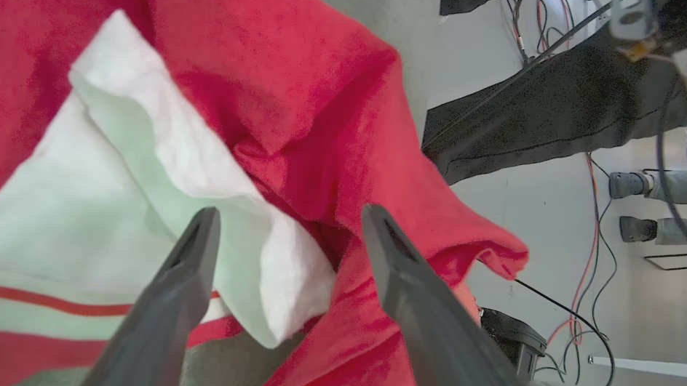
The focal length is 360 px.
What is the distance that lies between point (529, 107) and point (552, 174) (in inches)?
46.43

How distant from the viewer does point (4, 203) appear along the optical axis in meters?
0.104

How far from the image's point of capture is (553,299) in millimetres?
1469

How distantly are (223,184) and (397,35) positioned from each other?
229mm

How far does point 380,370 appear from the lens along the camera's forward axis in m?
0.146

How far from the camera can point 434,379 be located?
7.3 cm

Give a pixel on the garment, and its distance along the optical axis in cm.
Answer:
(159,150), 11.4 cm

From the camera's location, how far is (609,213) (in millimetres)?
1980

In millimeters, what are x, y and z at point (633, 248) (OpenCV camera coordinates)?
(1644, 315, 2180)

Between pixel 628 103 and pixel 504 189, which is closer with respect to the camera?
pixel 628 103

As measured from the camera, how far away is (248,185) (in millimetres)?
137

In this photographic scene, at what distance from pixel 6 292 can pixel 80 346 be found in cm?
3.1

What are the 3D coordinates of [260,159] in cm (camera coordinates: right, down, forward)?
(-3.8, -1.5, 15.9)

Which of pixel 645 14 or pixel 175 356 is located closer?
pixel 175 356

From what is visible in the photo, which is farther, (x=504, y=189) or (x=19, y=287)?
(x=504, y=189)

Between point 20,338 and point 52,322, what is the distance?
1.0 cm

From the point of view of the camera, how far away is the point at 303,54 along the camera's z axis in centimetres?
14.1

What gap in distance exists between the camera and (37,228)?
110 millimetres
